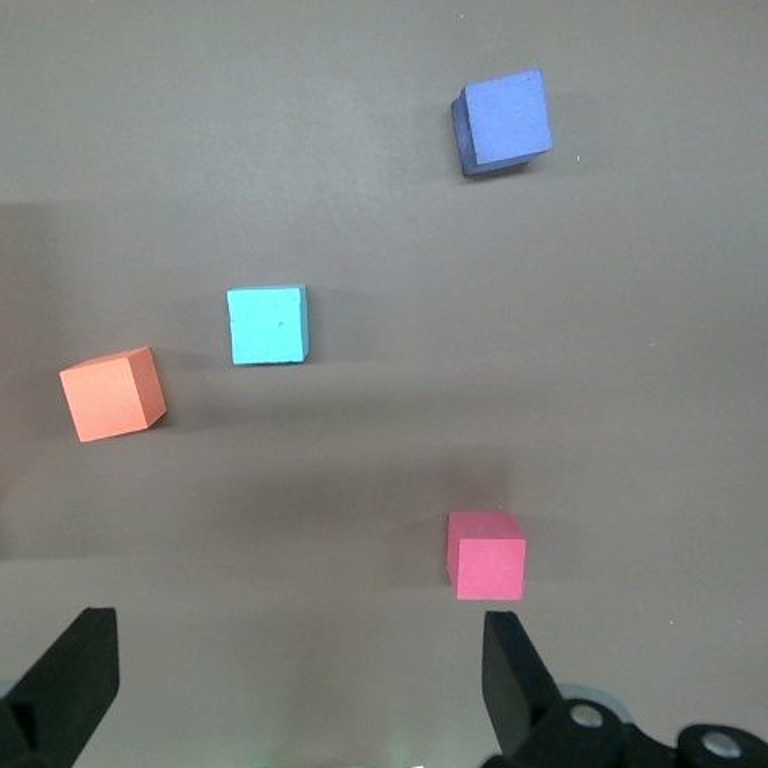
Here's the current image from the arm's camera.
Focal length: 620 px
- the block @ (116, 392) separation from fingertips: 0.393 m
